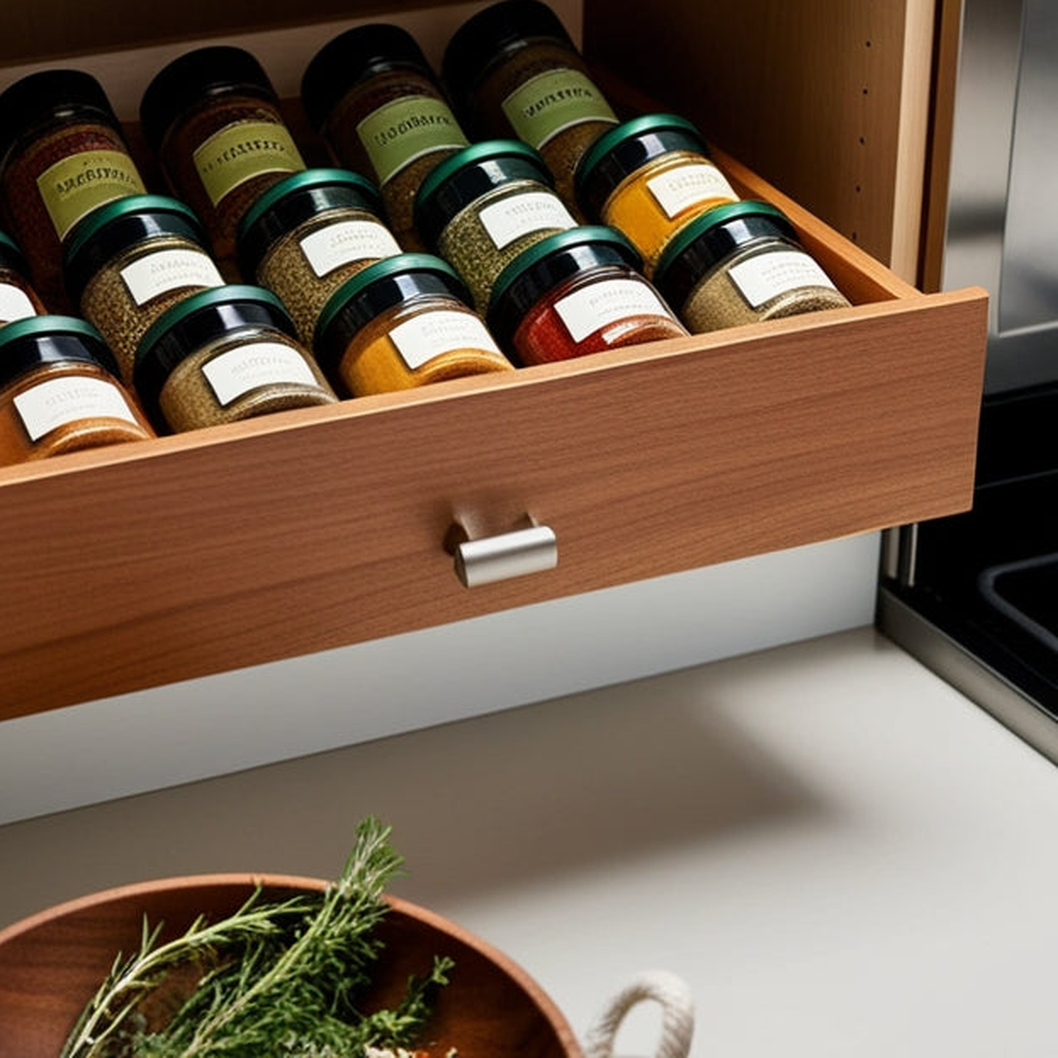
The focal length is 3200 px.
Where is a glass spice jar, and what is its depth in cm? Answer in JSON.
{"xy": [55, 163], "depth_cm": 108.1}
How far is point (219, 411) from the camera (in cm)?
97.0
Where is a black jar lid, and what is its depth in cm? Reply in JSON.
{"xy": [21, 359], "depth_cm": 96.7}
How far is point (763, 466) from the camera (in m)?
1.007
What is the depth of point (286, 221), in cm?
104.7
